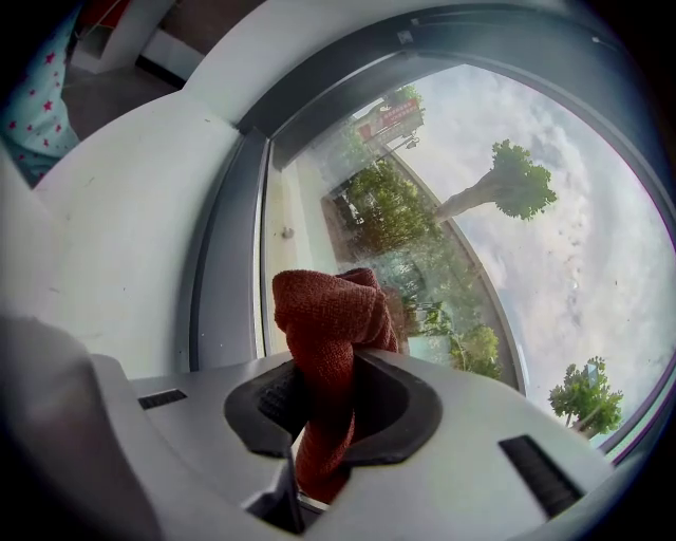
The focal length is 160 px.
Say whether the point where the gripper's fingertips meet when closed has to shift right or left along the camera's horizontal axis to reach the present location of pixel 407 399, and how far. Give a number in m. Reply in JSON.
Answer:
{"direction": "right", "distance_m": 0.035}

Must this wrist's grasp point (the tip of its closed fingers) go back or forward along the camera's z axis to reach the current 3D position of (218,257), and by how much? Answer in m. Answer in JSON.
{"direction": "forward", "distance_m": 0.078}

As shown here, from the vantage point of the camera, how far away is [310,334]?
7.8cm

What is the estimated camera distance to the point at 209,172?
0.881 ft

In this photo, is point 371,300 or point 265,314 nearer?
point 371,300

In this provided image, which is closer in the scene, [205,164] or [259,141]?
[205,164]

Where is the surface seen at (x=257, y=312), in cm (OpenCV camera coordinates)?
(-10.5, 6.1, 20.0)

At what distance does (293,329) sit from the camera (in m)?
0.079

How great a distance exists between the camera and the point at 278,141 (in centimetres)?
48.3

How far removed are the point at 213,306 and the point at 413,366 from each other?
19.9 cm

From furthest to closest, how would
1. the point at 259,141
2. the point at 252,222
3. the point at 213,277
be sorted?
the point at 259,141 > the point at 252,222 > the point at 213,277

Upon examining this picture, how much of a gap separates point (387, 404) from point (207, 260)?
0.227m

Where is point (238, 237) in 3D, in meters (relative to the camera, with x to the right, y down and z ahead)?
(-0.149, -0.046, 0.224)

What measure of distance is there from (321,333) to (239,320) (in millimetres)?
150

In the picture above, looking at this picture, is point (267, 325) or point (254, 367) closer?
point (254, 367)

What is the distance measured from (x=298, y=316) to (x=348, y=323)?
0.085ft

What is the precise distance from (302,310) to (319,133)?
2.199ft

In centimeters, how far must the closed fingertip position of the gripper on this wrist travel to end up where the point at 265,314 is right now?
13.8

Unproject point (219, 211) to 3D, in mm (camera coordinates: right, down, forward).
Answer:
(-178, -85, 209)

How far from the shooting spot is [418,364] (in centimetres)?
6.8

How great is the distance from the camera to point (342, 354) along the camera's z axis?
79mm

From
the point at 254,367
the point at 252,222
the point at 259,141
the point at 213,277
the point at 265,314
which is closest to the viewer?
the point at 254,367

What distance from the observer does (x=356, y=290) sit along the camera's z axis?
8.7 centimetres

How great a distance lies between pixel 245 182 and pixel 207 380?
351 millimetres

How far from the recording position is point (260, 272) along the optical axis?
23.7 cm

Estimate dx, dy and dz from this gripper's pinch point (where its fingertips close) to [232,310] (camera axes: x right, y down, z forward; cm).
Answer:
(-11.8, 0.0, 6.7)

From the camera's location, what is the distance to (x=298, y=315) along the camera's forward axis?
0.079 meters
